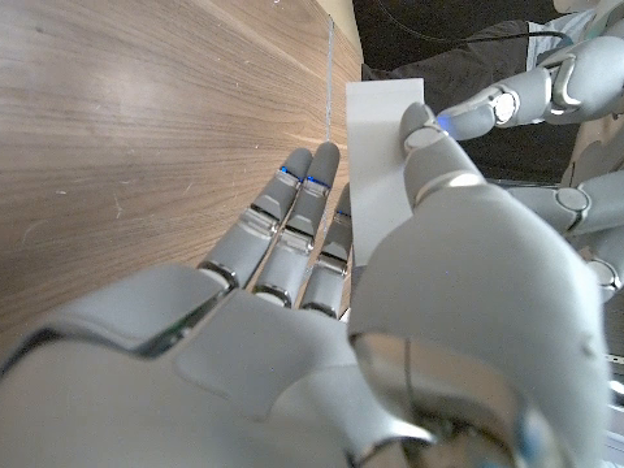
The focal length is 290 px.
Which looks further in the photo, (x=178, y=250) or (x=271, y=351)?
(x=178, y=250)

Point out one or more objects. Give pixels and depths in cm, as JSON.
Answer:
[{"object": "timer", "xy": [384, 155], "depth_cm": 12.3}]

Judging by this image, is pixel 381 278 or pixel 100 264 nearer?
pixel 381 278

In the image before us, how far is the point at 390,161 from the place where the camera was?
123 millimetres

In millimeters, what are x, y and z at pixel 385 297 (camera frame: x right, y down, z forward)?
(16, 13, 61)

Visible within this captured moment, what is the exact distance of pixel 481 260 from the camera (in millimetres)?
55

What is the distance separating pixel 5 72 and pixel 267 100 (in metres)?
0.277

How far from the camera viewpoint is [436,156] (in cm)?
8.9

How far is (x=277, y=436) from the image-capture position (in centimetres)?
5.3

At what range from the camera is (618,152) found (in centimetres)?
13.7

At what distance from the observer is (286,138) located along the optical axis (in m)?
0.489

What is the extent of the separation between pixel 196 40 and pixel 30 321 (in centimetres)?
26.7

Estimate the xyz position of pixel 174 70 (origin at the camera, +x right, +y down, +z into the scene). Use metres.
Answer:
(-0.128, -0.143, 0.297)

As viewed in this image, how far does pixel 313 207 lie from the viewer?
0.130m

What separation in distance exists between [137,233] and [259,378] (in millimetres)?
262

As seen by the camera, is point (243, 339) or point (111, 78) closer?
point (243, 339)

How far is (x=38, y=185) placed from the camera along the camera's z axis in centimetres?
21.5

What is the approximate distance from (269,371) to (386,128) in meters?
0.100
